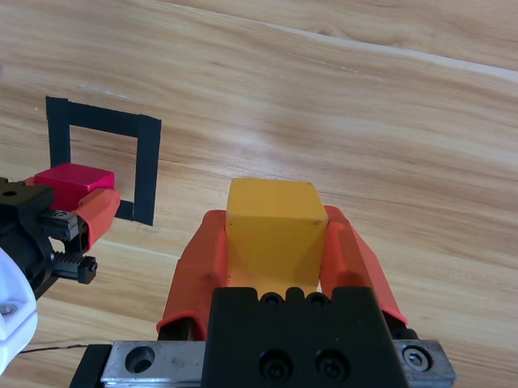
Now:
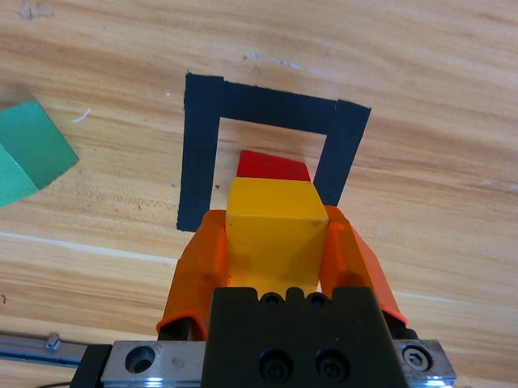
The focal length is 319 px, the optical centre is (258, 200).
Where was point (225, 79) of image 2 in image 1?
[69, 100]
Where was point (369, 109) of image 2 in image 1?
[160, 120]
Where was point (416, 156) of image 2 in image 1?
[199, 153]
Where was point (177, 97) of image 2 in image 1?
[42, 111]
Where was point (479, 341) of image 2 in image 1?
hidden
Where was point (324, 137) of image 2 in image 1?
[136, 139]
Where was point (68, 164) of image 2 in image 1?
out of view
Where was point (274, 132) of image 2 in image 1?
[104, 135]
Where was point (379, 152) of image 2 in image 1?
[174, 150]
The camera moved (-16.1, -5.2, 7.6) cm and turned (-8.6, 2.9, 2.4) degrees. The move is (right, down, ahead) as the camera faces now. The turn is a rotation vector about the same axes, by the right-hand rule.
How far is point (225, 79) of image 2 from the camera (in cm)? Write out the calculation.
In image 1: (69, 100)
Lens distortion: small
Without the rotation = (69, 100) rotated by (8.6, -2.9, -2.4) degrees = (28, 49)
Shift in x = 28 − 225 = -197 px
Pixels from centre = 28 − 258 = -230 px
Depth = (focal length × move right − pixels from centre × move ahead) ÷ shift = (319 × (-16.1) − (-230) × 7.6) ÷ (-197) = (-5135.9 − (-1748)) ÷ (-197) = -3387.9 ÷ (-197) = 17.2 cm
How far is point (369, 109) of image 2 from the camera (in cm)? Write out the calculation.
In image 1: (160, 120)
Lens distortion: small
Without the rotation = (160, 120) rotated by (8.6, -2.9, -2.4) degrees = (132, 70)
Shift in x = 132 − 369 = -237 px
Pixels from centre = 132 − 258 = -126 px
Depth = (focal length × move right − pixels from centre × move ahead) ÷ shift = (319 × (-16.1) − (-126) × 7.6) ÷ (-237) = (-5135.9 − (-957.6)) ÷ (-237) = -4178.3 ÷ (-237) = 17.6 cm
